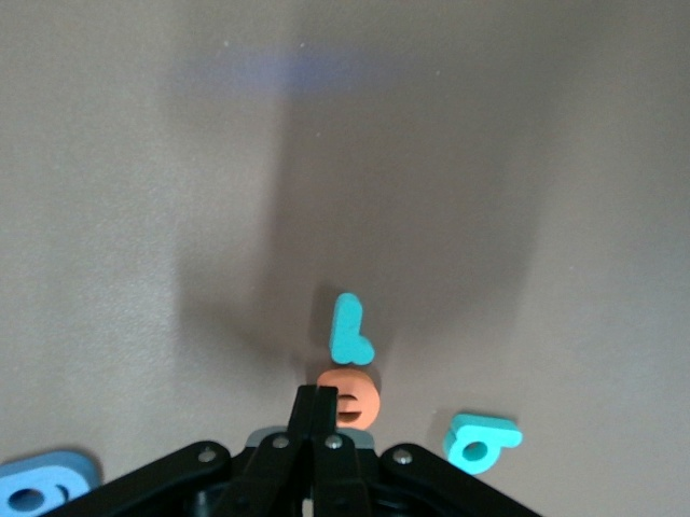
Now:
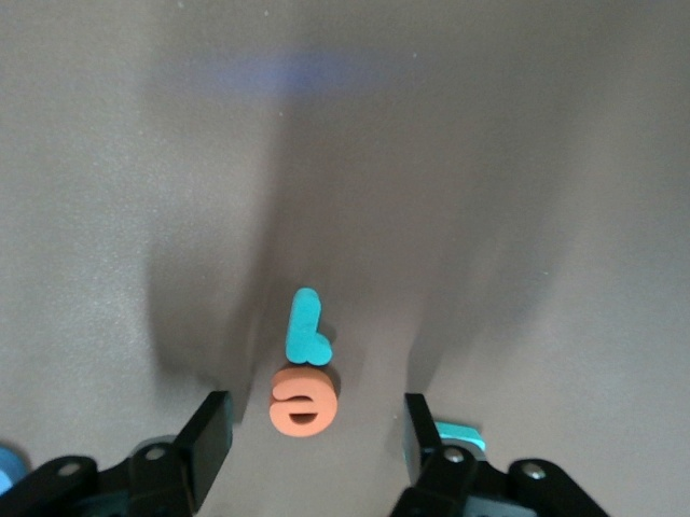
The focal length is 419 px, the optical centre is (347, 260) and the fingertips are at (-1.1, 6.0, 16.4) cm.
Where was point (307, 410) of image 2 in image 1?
[352, 408]
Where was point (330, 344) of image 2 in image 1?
[372, 345]
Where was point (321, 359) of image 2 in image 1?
[364, 359]
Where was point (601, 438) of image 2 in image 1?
[634, 426]
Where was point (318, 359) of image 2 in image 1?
[361, 359]
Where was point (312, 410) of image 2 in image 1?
[356, 409]
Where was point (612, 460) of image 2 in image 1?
[647, 447]
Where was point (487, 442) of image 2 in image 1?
[523, 432]
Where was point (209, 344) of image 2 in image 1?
[253, 345]
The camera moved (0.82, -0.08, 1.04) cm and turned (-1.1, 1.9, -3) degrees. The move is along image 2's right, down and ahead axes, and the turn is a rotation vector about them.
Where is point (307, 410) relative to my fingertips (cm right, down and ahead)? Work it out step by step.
In image 1: (352, 408)
Lens distortion: small
Without the rotation = (352, 408) rotated by (1.1, -1.9, 3) degrees = (331, 399)
Parallax in x = 331 − 307 = 24 px
Pixels from centre = 331 − 347 = -16 px
Depth = (focal length × move right − pixels from centre × move ahead) / parallax = (419 × 0.82 − (-16) × 1.04) / 24 = (343.58 − (-16.64)) / 24 = 360.22 / 24 = 15.0 cm
Right of the camera = (x − centre x) × depth / focal length = (307 − 347) × 15.0 / 419 = -1.4 cm
Down from the camera = (y − centre y) × depth / focal length = (410 − 260) × 15.0 / 419 = 5.4 cm
Offset = (right, down, depth) − fingertips = (-1.4, 5.4, 15.0) − (-1.1, 6.0, 16.4) = (-0.3, -0.6, -1.4) cm
Between the fingers? yes
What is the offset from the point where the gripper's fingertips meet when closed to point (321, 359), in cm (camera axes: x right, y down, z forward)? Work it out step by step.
In image 1: (364, 359)
Lens distortion: small
Without the rotation = (364, 359) rotated by (1.1, -1.9, 3) degrees = (345, 351)
Parallax in x = 345 − 321 = 24 px
Pixels from centre = 345 − 347 = -2 px
Depth = (focal length × move right − pixels from centre × move ahead) / parallax = (419 × 0.82 − (-2) × 1.04) / 24 = (343.58 − (-2.08)) / 24 = 345.66 / 24 = 14.4 cm
Right of the camera = (x − centre x) × depth / focal length = (321 − 347) × 14.4 / 419 = -0.9 cm
Down from the camera = (y − centre y) × depth / focal length = (359 − 260) × 14.4 / 419 = 3.4 cm
Offset = (right, down, depth) − fingertips = (-0.9, 3.4, 14.4) − (-1.1, 6.0, 16.4) = (0.2, -2.6, -2.0) cm
Between the fingers? no
